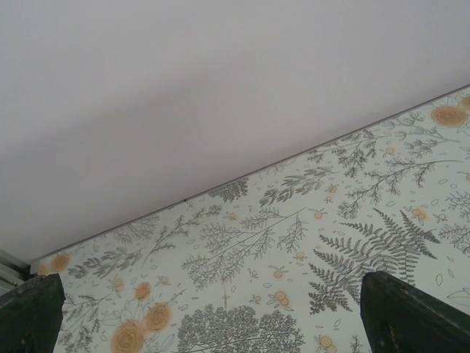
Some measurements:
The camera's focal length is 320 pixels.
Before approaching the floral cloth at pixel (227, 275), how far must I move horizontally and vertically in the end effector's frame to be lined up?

Shift 0.9 in to the right and 7.5 in down.

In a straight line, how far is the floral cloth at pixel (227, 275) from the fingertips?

It's 11.4 in.

